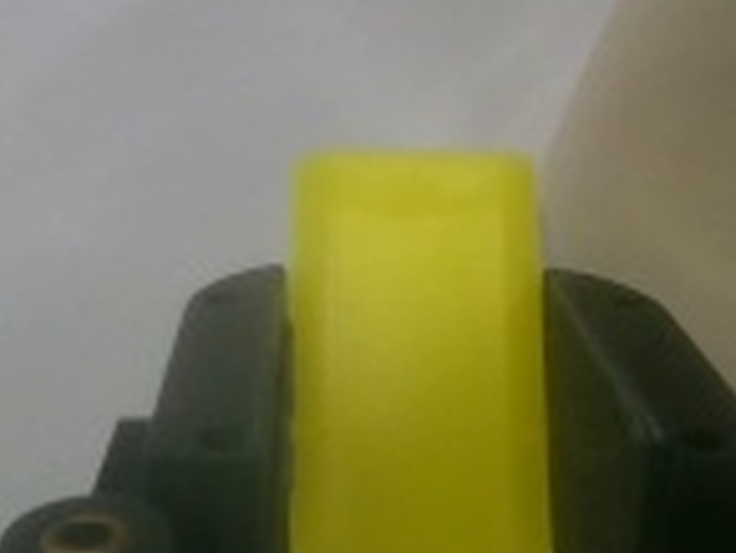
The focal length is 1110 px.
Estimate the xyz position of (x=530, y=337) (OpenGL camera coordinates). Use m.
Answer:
(0.013, -0.005, -0.091)

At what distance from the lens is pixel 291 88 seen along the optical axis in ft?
0.64

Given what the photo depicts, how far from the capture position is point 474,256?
0.09 meters

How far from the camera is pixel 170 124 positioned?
187 millimetres

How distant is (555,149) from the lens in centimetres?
16.5

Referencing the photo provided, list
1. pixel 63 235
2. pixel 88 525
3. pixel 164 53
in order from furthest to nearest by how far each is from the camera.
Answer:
1. pixel 164 53
2. pixel 63 235
3. pixel 88 525

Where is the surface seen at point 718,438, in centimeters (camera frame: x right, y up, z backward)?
(2.3, -1.1, -7.4)

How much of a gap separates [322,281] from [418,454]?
0.63 inches

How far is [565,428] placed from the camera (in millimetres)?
86

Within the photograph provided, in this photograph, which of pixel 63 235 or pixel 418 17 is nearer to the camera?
pixel 63 235

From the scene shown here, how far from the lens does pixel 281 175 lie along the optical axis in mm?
186

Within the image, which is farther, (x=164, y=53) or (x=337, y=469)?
(x=164, y=53)

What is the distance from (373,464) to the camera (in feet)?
0.28

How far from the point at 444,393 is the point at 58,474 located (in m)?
0.09

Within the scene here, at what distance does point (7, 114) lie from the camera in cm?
18.2

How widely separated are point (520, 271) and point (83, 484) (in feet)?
0.29

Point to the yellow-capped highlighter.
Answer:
(418,372)
